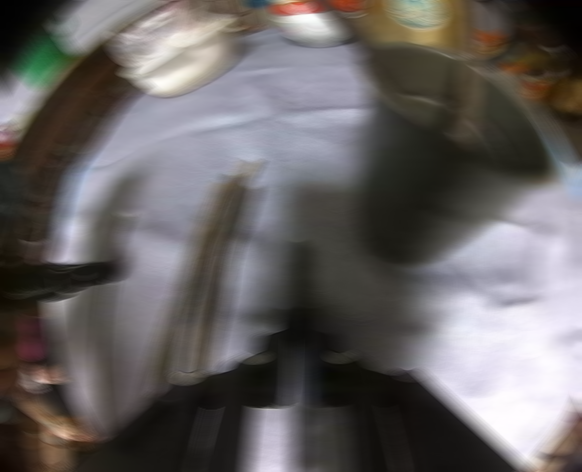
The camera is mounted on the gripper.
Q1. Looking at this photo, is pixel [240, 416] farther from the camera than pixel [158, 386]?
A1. no

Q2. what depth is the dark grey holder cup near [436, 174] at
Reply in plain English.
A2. Looking through the camera, the dark grey holder cup near [436, 174] is about 2.0 inches away.

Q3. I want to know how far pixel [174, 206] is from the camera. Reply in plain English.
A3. Pixel [174, 206] appears at a camera distance of 6.7 inches.

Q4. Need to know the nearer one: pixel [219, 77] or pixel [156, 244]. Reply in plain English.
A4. Between pixel [219, 77] and pixel [156, 244], the lens is nearest to pixel [156, 244].

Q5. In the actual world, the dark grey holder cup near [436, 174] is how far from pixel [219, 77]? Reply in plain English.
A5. The segment joining the dark grey holder cup near [436, 174] and pixel [219, 77] has a length of 13.3 inches.

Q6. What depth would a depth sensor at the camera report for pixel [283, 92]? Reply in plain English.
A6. The camera is separated from pixel [283, 92] by 7.6 inches.

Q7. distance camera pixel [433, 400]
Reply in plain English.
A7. Pixel [433, 400] has a depth from the camera of 2.0 inches.

